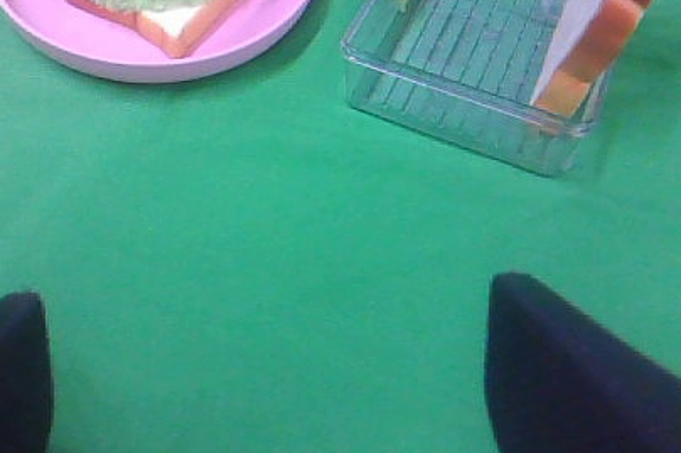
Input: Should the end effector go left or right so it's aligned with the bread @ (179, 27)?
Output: Left.
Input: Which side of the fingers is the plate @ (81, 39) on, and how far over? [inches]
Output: Just about 3.8 in to the left.
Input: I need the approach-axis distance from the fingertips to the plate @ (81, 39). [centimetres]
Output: It's 38.4 cm.
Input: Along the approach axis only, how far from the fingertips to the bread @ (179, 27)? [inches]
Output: Roughly 14.6 in ahead of the tips.
